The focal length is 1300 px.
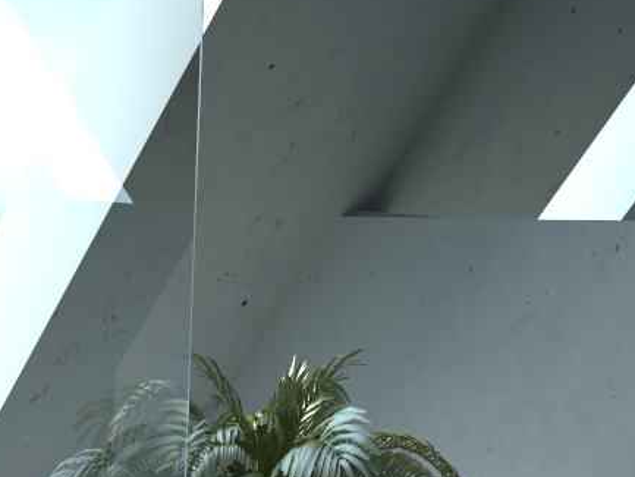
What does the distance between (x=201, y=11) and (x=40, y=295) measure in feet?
2.53

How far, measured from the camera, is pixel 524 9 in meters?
3.84

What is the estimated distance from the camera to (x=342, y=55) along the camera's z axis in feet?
11.7

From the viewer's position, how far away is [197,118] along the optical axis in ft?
5.37

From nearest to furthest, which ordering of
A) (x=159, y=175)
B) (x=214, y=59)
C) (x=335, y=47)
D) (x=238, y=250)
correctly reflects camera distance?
(x=159, y=175)
(x=214, y=59)
(x=335, y=47)
(x=238, y=250)

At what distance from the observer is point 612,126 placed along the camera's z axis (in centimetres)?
364

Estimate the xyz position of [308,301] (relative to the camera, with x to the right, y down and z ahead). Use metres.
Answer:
(-0.03, 0.20, 4.13)

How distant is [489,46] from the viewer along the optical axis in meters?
3.90

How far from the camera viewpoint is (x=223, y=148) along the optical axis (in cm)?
350

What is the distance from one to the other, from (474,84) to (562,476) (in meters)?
1.19

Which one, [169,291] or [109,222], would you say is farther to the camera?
[169,291]

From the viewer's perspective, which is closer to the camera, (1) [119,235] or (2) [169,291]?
(1) [119,235]

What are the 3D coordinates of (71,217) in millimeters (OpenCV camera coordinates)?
(-193, -16, 1028)

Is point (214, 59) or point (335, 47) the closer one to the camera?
point (214, 59)

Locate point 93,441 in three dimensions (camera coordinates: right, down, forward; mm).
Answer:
(-195, 176, 1123)

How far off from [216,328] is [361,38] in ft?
3.38

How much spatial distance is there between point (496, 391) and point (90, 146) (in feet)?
9.01

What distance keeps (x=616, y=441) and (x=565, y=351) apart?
0.28 meters

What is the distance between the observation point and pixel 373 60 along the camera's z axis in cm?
367

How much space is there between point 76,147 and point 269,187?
2.69 meters

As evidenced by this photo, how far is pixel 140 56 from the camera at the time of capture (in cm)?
128

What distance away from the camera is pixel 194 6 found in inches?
62.4

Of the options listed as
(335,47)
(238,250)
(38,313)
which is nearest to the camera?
(38,313)
